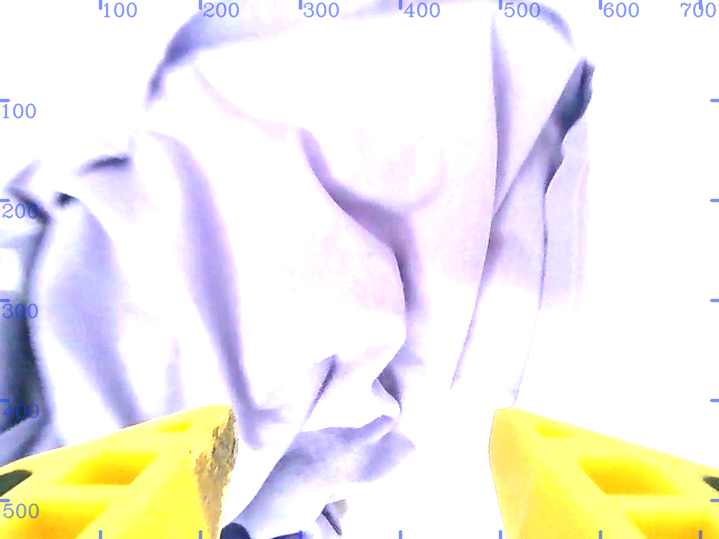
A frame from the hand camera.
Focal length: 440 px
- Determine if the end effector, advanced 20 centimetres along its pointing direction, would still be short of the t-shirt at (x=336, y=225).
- no
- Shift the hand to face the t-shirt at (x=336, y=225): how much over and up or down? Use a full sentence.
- Lining up the fingers on the t-shirt at (x=336, y=225) means moving them 1.0 centimetres to the left and 1.1 centimetres up.
